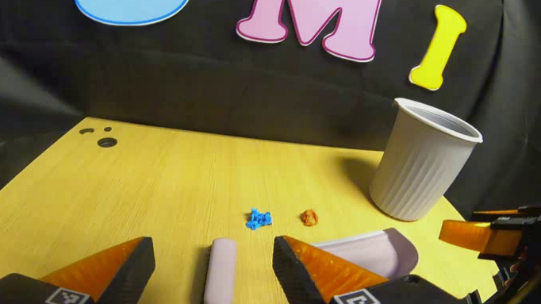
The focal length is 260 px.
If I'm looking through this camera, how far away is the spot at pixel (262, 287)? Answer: 33.1 cm
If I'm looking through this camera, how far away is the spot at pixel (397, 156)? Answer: 48.3 cm
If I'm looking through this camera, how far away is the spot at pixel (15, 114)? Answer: 43.9 cm
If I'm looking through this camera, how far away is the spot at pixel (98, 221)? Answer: 34.8 cm
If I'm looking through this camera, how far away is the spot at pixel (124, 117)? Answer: 60.7 cm
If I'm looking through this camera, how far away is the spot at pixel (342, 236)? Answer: 45.1 cm
